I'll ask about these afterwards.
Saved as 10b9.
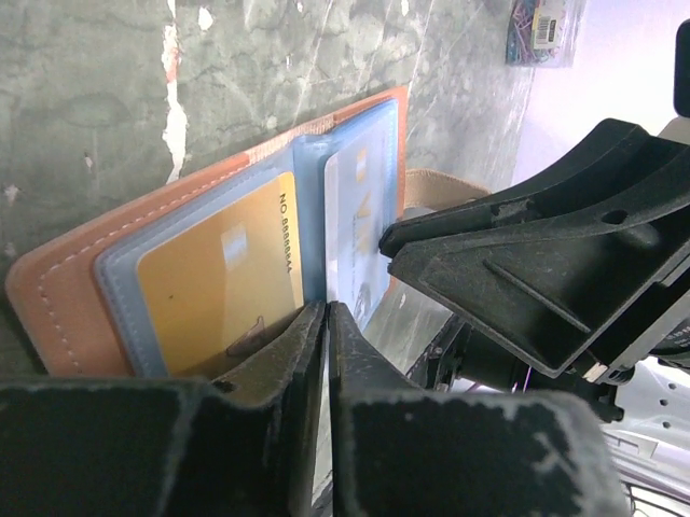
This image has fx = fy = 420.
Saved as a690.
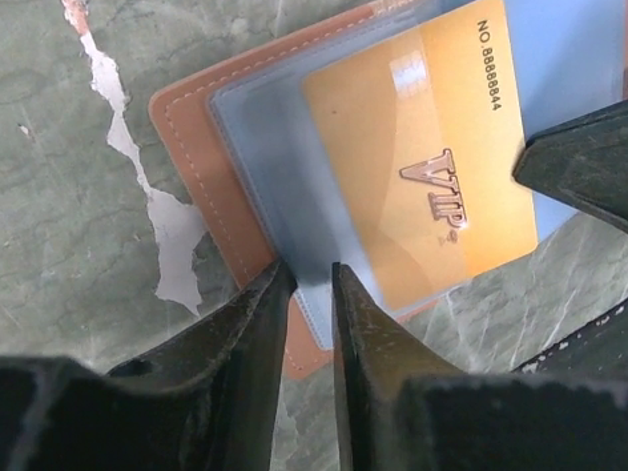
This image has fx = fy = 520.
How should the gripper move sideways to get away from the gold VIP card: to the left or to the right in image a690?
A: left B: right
A
